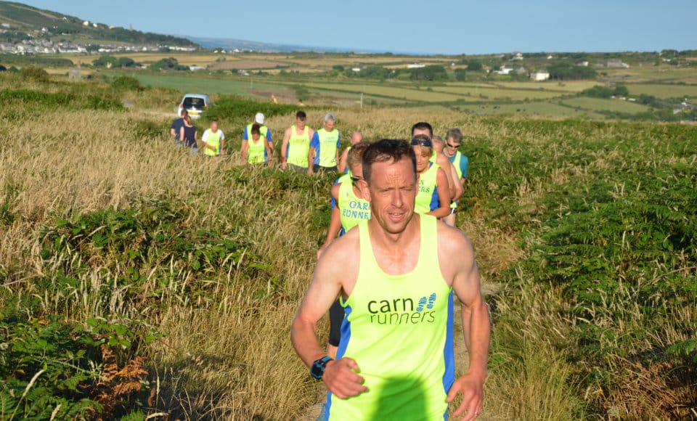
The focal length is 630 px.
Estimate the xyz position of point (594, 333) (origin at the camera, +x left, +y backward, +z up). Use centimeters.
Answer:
(-198, -509, -99)

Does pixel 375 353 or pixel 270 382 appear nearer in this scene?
pixel 375 353

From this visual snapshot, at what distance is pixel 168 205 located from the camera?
7.05 metres

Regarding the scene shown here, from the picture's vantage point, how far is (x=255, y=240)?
23.9ft

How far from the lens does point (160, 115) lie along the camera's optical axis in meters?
29.5

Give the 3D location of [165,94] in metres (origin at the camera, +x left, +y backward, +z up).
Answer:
(12.75, -44.25, 8.09)

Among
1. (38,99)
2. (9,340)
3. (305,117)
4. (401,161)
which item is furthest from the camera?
(38,99)

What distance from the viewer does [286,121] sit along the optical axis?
27.7 metres

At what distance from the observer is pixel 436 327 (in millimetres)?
3033

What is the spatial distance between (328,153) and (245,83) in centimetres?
6300

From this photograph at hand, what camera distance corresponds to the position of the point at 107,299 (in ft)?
17.4

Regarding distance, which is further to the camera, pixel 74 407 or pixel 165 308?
pixel 165 308

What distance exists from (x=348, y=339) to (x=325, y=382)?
359mm

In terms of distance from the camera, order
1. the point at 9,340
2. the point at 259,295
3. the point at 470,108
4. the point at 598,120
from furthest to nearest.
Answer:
the point at 470,108 > the point at 598,120 > the point at 259,295 > the point at 9,340

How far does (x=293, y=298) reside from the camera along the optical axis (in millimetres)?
6703

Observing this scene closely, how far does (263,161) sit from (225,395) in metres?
8.28

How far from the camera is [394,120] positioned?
29141 millimetres

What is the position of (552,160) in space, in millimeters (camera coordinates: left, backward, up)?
(-4418, -13695, 1075)

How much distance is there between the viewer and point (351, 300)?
291 centimetres

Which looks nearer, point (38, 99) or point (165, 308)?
point (165, 308)

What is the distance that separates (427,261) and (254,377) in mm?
2535

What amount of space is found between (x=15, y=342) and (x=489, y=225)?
8.67 metres

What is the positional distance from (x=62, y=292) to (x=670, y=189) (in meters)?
5.98
